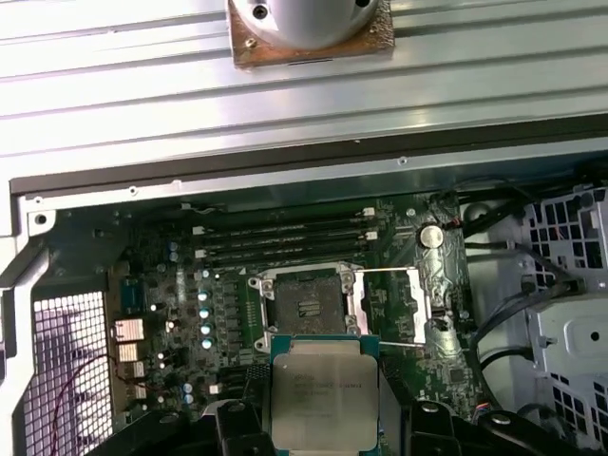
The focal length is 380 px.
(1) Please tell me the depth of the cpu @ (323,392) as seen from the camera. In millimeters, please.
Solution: Around 150 millimeters
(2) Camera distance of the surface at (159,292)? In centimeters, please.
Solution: Around 33.6 centimeters
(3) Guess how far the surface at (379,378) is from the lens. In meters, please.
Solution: Around 0.148 meters
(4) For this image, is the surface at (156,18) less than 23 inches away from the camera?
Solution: Yep
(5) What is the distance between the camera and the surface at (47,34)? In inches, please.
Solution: Around 14.8 inches
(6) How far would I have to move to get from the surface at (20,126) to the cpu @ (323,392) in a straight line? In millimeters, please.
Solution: Around 398 millimeters
